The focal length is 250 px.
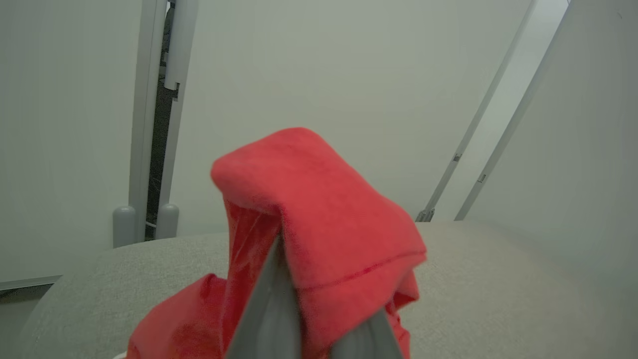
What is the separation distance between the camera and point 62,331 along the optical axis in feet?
0.627

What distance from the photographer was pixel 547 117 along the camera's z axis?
74.2 centimetres

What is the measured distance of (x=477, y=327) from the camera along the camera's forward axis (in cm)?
30.0

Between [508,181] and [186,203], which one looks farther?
[508,181]

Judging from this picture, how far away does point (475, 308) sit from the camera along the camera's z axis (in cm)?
33.3

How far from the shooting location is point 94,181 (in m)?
0.426

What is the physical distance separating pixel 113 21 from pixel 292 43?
295mm

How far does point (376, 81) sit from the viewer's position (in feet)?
2.079

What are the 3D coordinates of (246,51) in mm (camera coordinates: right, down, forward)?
(-132, -241, 456)

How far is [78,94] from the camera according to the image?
1.187 ft

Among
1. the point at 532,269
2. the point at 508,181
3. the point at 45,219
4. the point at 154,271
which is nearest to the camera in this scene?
the point at 154,271

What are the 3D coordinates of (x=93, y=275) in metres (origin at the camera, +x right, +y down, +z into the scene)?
(-0.235, 0.102, 0.247)

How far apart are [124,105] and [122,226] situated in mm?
245

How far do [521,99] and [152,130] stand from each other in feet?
3.555

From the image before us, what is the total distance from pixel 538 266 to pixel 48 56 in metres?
1.017

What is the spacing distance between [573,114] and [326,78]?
0.762 meters

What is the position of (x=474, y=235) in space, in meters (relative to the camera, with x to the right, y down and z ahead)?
(0.401, 0.143, 0.608)

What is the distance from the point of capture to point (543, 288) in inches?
17.90

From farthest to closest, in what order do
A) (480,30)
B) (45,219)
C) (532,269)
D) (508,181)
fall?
(508,181) > (480,30) > (532,269) > (45,219)

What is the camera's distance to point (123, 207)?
1.552ft

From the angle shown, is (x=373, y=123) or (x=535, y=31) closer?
(x=373, y=123)

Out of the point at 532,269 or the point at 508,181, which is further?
the point at 508,181

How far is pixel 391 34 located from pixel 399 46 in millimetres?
43
